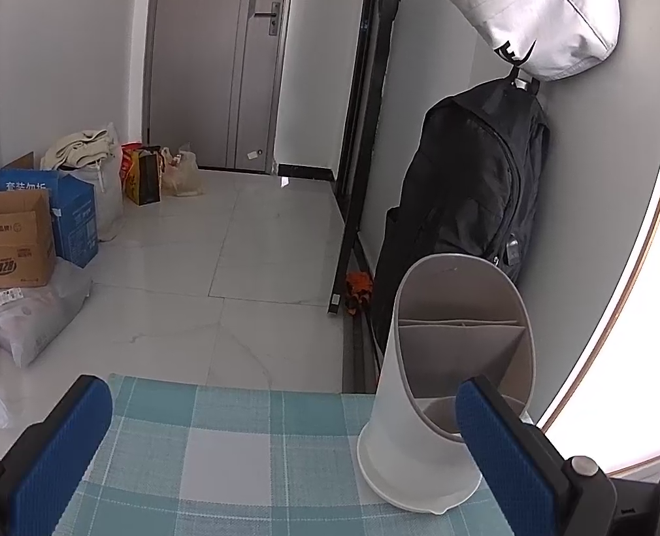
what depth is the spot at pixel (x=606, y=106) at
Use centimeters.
approximately 37.3 cm
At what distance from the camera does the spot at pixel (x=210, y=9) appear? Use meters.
approximately 1.957 m
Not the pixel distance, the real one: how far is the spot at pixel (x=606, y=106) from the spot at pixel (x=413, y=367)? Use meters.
approximately 0.394 m
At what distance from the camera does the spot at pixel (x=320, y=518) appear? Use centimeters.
approximately 26.3 cm
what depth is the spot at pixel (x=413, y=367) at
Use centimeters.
approximately 27.6 cm
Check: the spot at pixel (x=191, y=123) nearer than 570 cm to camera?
yes
